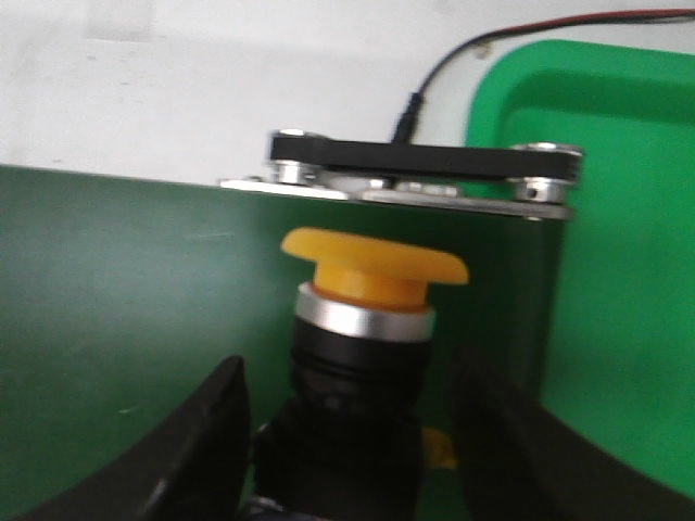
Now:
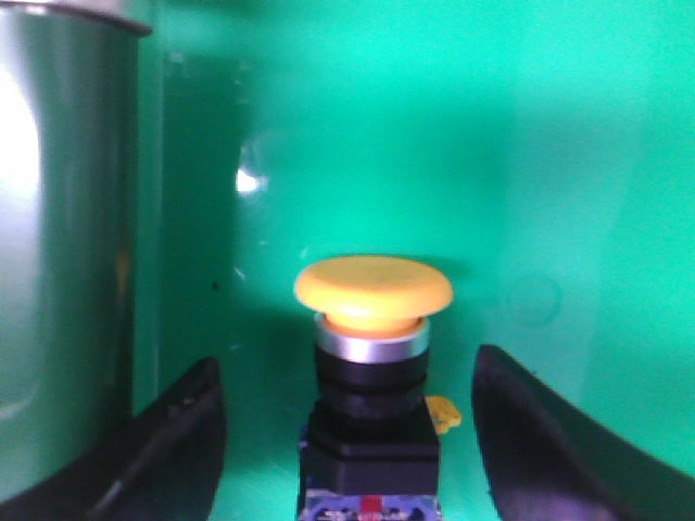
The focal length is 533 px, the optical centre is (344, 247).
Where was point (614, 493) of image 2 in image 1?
on the gripper
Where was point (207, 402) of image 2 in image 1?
on the gripper
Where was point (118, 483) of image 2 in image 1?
on the gripper
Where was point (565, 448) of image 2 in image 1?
on the gripper
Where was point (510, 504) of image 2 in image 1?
on the gripper
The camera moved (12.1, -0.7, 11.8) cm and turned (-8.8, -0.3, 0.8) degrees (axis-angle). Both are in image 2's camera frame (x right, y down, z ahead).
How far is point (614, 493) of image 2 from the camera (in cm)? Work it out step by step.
In image 1: it moves with the camera, so can't triangulate
Estimated depth ≈ 6.4 cm
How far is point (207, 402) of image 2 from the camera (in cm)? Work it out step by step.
In image 1: it moves with the camera, so can't triangulate
Estimated depth ≈ 9.9 cm
